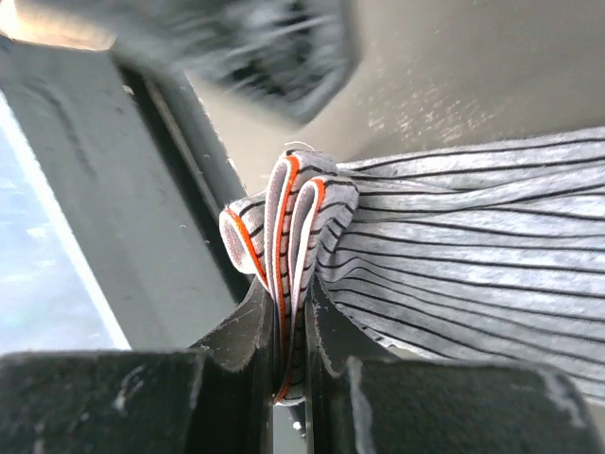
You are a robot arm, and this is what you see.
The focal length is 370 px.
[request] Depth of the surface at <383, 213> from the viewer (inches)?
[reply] I'd estimate 5.6 inches.
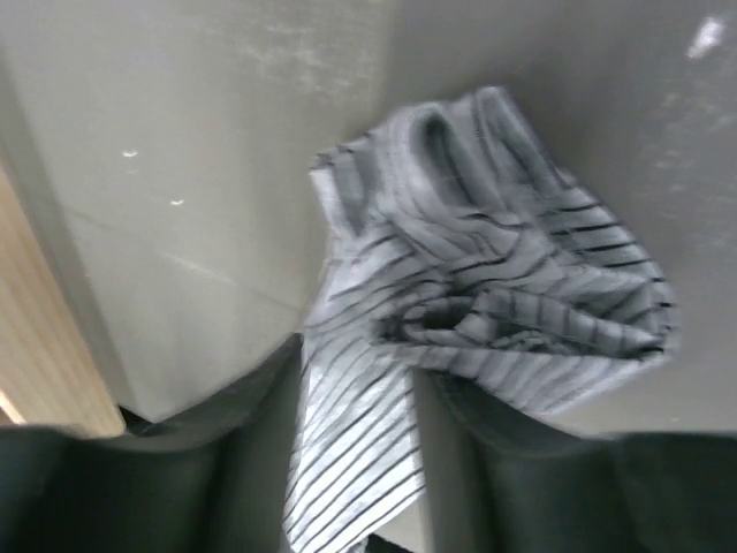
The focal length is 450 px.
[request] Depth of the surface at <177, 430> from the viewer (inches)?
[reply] I'd estimate 2.8 inches.
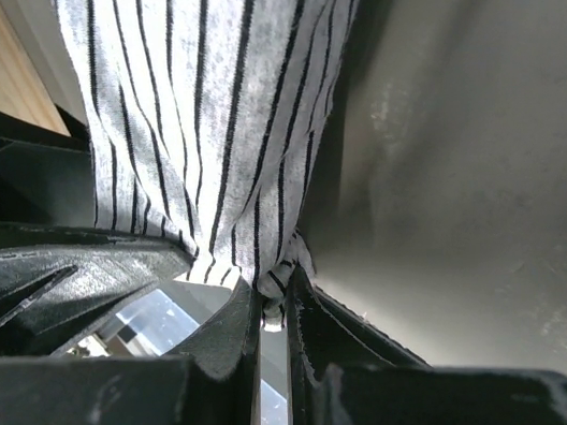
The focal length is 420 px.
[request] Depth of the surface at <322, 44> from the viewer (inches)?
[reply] I'd estimate 2.7 inches.
